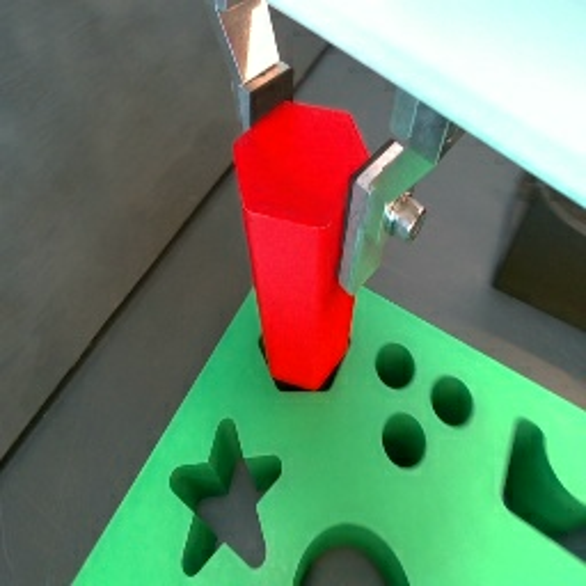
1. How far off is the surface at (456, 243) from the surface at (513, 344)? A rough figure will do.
Somewhere around 8 cm.
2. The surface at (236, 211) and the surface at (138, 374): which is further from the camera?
Looks like the surface at (236, 211).
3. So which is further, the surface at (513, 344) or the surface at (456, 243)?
My answer is the surface at (456, 243).
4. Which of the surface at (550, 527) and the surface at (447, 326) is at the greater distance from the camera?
It would be the surface at (447, 326).
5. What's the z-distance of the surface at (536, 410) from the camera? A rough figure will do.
The camera is 18 cm from the surface at (536, 410).
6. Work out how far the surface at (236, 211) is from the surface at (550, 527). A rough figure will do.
About 28 cm.
